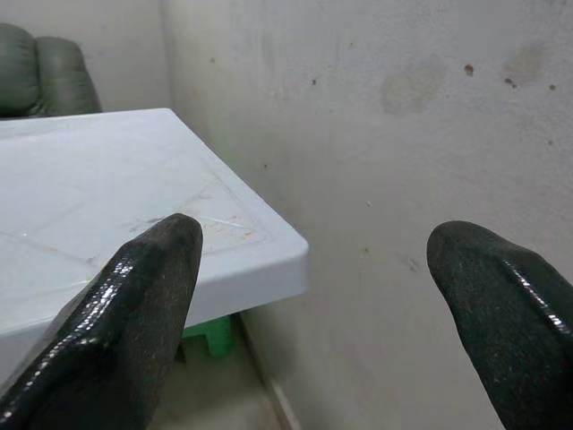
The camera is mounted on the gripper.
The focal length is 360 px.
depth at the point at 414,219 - 0.346 m
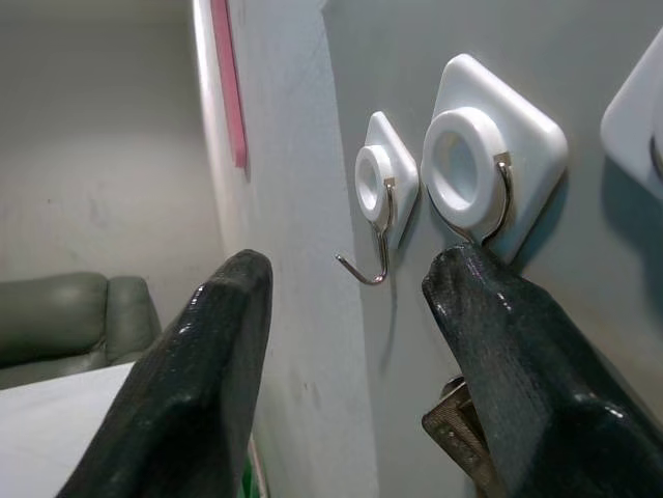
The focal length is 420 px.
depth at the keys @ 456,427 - 0.104 m
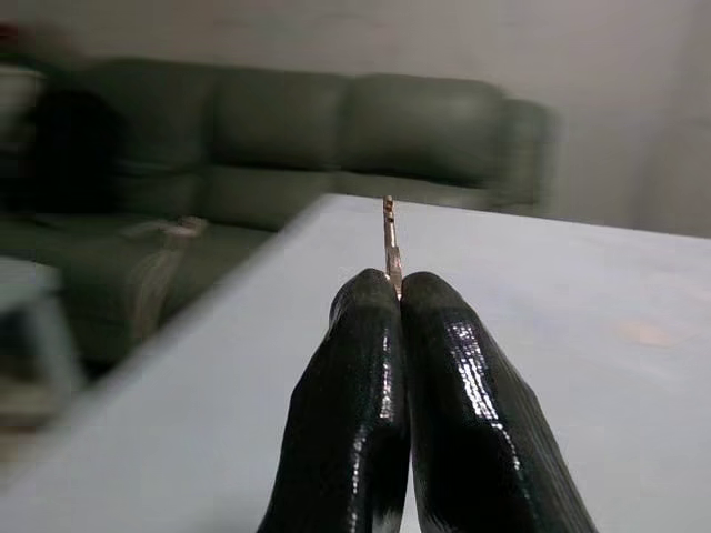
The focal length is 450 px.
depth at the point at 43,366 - 0.982 m
